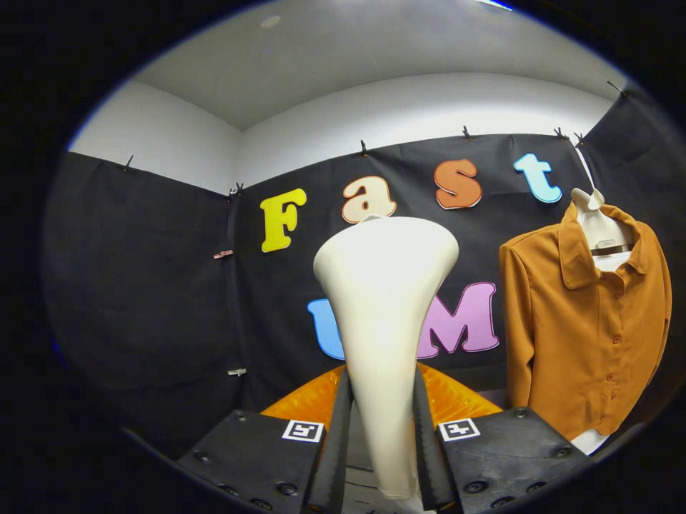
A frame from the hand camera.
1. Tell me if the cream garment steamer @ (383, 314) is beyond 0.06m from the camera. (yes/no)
yes
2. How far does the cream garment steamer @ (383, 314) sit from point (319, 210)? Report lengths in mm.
988mm
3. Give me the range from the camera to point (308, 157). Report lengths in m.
1.197m
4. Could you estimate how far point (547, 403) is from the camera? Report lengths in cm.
19.1cm
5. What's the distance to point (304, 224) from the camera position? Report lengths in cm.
107.2cm
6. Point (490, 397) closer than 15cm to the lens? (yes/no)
no
